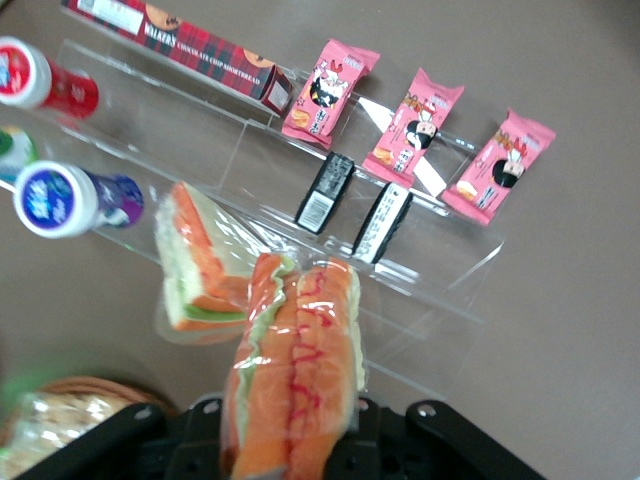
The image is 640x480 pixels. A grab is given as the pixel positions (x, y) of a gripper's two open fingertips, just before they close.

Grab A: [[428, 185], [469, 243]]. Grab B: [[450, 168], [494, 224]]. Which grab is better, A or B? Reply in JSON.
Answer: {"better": "B", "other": "slips"}

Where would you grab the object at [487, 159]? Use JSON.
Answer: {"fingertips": [[465, 149], [518, 186]]}

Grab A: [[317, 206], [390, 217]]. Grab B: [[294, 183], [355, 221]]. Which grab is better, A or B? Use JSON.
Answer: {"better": "B", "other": "finger_hits_object"}

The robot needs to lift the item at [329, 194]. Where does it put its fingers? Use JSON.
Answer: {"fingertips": [[305, 182], [351, 208]]}

